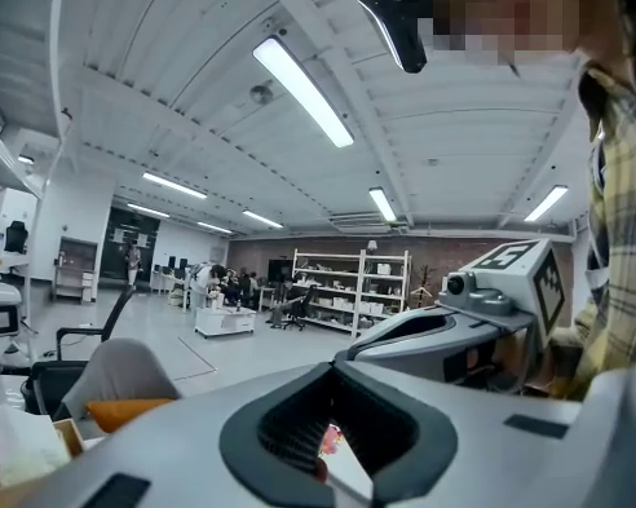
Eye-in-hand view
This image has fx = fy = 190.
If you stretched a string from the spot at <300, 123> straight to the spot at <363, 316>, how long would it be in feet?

13.4

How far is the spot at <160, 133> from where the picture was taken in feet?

7.5

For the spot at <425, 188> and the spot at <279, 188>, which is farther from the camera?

spot at <279, 188>

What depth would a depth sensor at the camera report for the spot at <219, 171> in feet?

11.2

